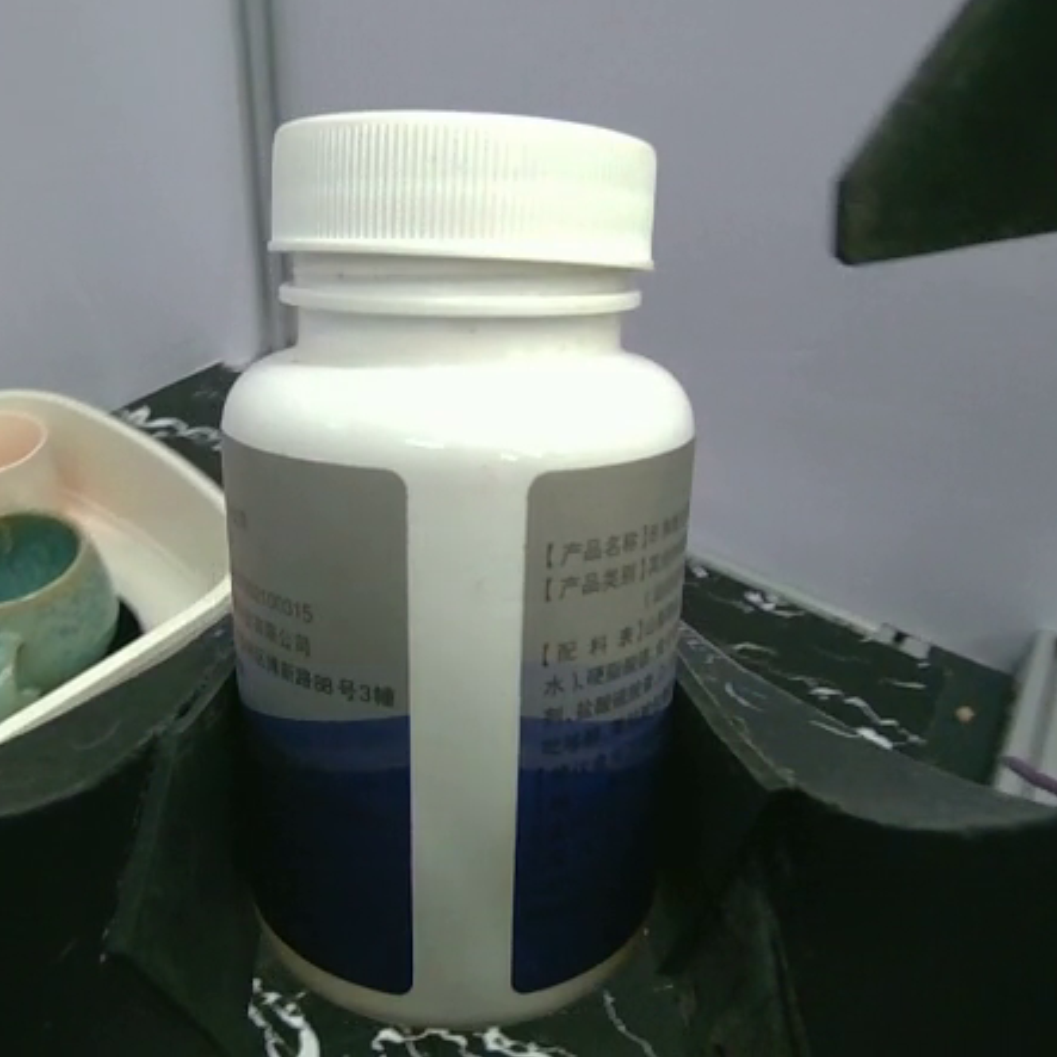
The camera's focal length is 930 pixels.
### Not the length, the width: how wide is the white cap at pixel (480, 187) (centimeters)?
1.2 cm

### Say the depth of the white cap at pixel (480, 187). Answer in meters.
0.077 m

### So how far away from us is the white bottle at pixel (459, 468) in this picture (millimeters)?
78 mm

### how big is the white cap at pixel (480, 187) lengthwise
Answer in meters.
0.036 m

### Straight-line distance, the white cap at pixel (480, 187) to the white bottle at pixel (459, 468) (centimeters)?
2.4 cm

